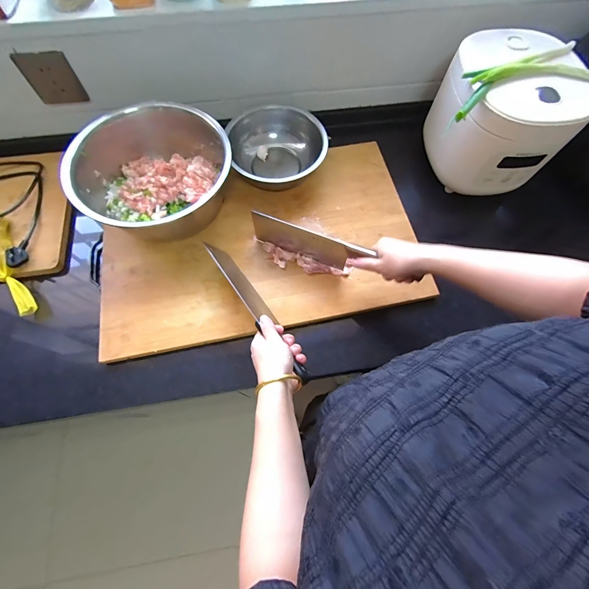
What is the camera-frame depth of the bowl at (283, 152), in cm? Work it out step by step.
Edges: (230, 147), (328, 147)
Real size across the line of sight ~ 20.5 cm
Size in pixels = 328 - 230 = 98 px
Focal length ~ 300 px
Depth = focal length * real size / size in pixels = 300 * 20.5 / 98 = 62.8 cm
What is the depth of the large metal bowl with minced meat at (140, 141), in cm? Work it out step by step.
Edges: (59, 171), (230, 171)
Real size across the line of sight ~ 31.7 cm
Size in pixels = 230 - 59 = 171 px
Depth = focal length * real size / size in pixels = 300 * 31.7 / 171 = 55.6 cm
